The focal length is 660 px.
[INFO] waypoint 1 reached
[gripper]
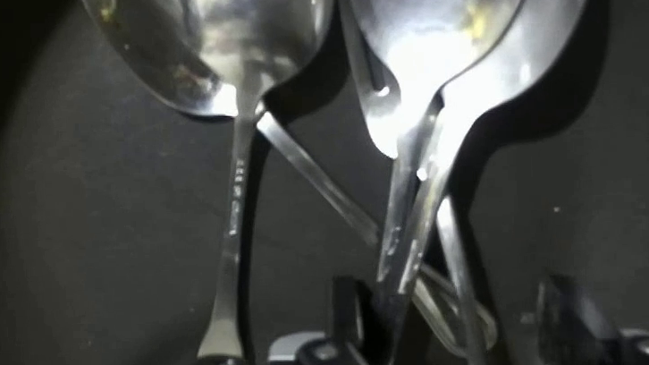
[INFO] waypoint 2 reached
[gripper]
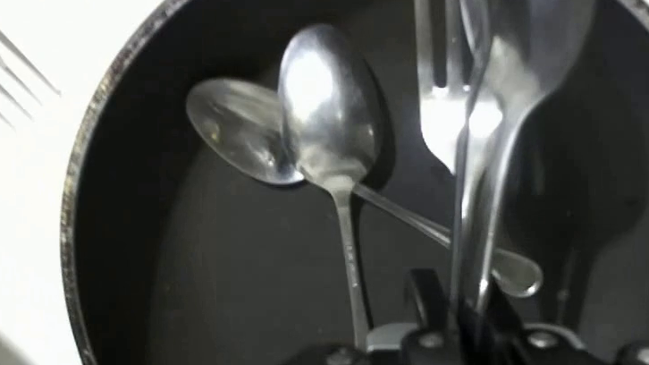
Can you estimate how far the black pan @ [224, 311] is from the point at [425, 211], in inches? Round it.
3 in
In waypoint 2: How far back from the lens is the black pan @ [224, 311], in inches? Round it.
9 in
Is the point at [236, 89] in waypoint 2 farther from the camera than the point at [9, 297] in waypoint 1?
yes
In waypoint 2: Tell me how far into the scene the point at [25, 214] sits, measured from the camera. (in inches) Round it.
9 in
